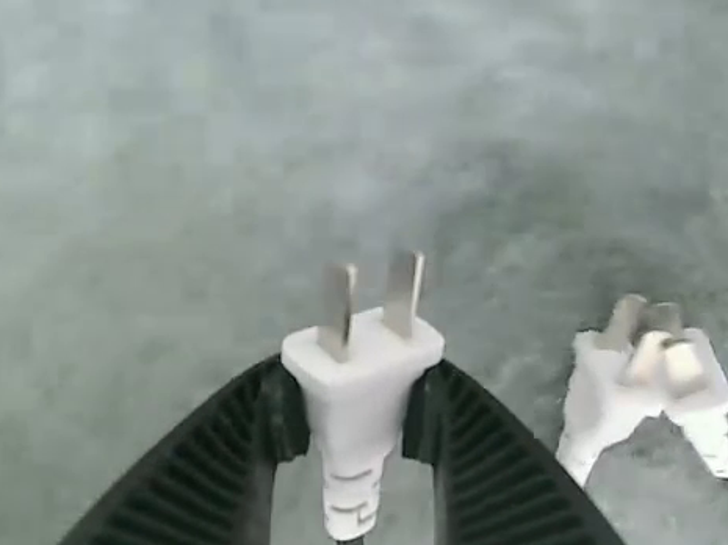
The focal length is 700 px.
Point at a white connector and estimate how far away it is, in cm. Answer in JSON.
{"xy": [622, 384], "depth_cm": 15.4}
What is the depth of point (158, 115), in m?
0.140
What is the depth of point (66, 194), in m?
0.145
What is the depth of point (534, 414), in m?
0.177
